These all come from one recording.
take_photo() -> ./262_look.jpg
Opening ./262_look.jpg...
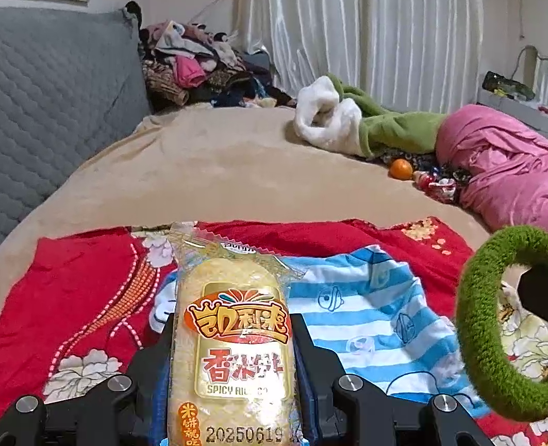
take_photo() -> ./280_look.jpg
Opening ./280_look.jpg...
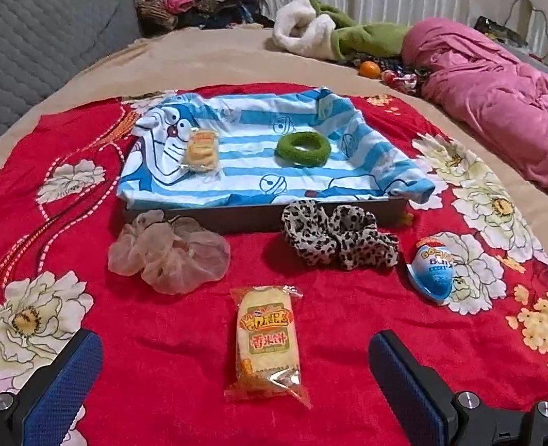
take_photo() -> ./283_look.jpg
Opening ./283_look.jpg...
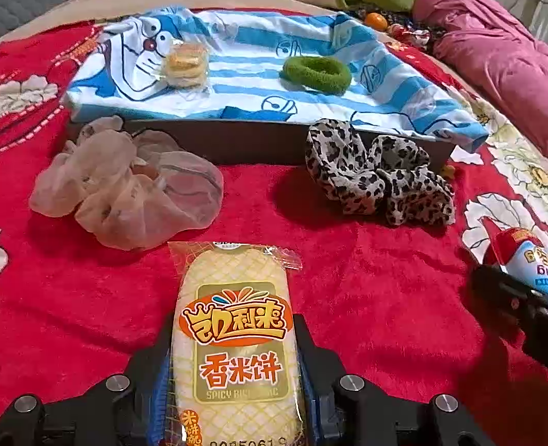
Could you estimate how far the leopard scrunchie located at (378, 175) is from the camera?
roughly 18.5 centimeters

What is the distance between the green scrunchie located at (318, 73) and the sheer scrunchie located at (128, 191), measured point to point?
roughly 23.1 centimeters

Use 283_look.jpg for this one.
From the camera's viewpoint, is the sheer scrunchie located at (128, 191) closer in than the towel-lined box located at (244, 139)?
yes

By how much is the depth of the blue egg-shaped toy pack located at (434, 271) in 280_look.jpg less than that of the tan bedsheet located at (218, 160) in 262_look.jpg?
61.4 centimeters

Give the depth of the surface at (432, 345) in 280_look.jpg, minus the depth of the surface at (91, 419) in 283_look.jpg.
17.4 centimeters

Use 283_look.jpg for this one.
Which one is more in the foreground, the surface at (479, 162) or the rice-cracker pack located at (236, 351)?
the rice-cracker pack located at (236, 351)

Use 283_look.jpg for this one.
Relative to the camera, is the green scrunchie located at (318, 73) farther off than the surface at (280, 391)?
yes

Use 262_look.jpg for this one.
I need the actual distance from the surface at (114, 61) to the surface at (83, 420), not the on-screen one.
roughly 147.5 centimeters

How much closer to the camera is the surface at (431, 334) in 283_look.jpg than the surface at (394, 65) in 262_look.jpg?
218.1 centimeters

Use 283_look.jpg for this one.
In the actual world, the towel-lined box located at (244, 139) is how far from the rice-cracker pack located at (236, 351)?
roughly 14.6 centimeters

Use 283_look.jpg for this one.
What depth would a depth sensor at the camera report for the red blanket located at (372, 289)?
roughly 15.4 centimeters

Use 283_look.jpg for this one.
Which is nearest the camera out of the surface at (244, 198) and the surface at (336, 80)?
the surface at (244, 198)

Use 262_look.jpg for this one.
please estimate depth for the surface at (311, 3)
roughly 202.2 centimeters

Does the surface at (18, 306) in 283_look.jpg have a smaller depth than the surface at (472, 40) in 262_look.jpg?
yes

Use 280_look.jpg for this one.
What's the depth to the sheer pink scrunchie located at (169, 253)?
roughly 24.6 centimeters

